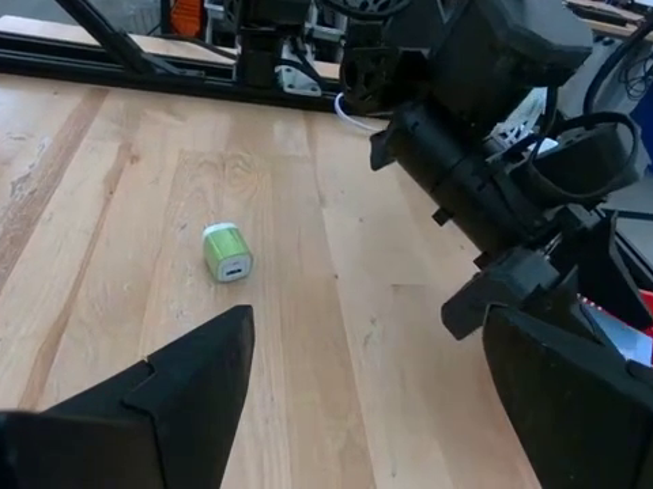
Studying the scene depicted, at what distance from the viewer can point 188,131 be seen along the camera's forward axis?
1.545 feet

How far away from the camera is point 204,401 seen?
0.074 m

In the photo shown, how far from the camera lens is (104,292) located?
11.76 inches

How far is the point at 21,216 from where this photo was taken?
0.334 meters

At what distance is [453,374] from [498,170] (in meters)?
0.143

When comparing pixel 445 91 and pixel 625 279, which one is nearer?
pixel 445 91

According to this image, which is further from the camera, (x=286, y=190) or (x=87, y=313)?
(x=286, y=190)

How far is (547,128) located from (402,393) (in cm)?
18.4

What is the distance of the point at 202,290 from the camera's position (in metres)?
0.317

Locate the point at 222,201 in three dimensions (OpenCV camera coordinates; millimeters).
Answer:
(-94, -39, 394)

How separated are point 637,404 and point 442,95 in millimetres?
230

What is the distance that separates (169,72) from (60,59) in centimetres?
12.0

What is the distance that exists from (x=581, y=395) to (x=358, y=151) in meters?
0.458

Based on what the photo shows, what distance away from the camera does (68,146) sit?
409 millimetres

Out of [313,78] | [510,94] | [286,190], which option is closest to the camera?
[510,94]

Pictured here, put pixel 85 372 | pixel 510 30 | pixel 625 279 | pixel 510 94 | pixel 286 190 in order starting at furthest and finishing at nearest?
1. pixel 286 190
2. pixel 625 279
3. pixel 85 372
4. pixel 510 94
5. pixel 510 30

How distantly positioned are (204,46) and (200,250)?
1.326 feet

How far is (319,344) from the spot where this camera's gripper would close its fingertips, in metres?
0.200

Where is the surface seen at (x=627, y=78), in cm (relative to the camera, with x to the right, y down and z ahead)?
(169.9, -94.0, 245.6)

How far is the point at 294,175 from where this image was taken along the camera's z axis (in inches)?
17.61

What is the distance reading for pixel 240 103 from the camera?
0.539 metres

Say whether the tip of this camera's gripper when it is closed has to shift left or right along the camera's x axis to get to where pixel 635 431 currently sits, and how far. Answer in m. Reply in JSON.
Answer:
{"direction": "right", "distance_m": 0.032}

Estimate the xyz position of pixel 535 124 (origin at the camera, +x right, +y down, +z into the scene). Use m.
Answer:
(0.214, -0.124, 0.449)

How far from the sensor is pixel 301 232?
38.4 cm

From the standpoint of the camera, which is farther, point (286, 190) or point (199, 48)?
point (199, 48)

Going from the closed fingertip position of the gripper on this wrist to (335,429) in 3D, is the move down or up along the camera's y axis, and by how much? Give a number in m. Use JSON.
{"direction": "down", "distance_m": 0.092}

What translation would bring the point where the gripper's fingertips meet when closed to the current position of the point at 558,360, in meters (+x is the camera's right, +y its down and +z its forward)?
(0.030, 0.001, -0.034)
